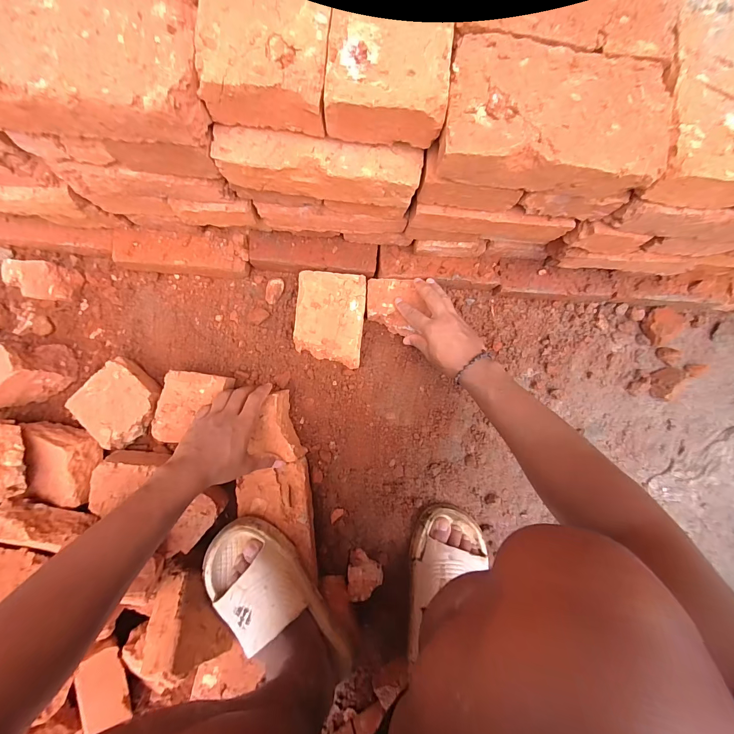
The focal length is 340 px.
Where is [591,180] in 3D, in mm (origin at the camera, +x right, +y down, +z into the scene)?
(203, -168, 306)

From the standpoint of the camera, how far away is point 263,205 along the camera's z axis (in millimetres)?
426

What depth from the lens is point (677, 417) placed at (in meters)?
0.583

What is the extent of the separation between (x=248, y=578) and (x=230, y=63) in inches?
21.52

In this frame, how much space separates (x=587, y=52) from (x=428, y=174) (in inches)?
6.21

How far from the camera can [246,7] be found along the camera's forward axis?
0.272m

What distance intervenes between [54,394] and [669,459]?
3.409 ft

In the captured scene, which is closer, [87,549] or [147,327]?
[87,549]

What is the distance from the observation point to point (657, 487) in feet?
1.954

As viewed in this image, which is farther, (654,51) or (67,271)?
(67,271)

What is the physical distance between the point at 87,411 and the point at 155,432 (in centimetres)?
10.9

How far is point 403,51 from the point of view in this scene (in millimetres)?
271

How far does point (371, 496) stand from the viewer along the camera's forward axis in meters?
0.564

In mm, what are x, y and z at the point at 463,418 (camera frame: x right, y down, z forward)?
(163, 88, 576)

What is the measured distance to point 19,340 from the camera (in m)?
0.554

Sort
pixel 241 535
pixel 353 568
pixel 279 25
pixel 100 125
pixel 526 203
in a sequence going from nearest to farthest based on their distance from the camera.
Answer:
pixel 279 25 < pixel 100 125 < pixel 526 203 < pixel 241 535 < pixel 353 568

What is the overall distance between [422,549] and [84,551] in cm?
43.3

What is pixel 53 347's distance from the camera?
52.2 cm

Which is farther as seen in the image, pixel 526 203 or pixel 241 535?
pixel 241 535

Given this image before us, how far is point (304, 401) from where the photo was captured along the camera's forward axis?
560mm

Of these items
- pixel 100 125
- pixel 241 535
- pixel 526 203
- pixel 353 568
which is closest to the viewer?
pixel 100 125

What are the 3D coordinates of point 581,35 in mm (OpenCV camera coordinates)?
(182, -282, 288)

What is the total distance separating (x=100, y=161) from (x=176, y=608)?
0.524 metres
